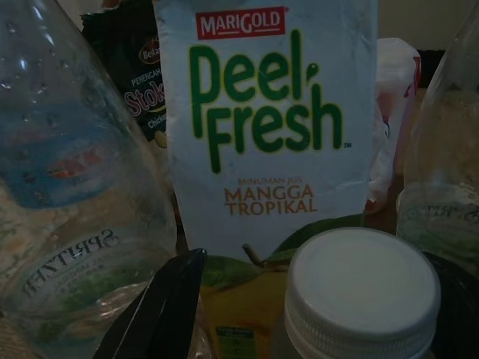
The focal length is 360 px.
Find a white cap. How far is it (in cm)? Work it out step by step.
Position in the image: (362, 294)
Opposite edges: (286, 296), (435, 317)
Apparent span = √((435 - 286)² + (317 - 296)²) = 150 px
Actual span ≈ 3.2 cm
Distance from the camera = focal length × actual span / apparent span = 360 × 3.2 / 150 = 7.7 cm
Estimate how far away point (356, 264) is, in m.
0.081
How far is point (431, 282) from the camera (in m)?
0.080
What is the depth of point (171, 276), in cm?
8.5
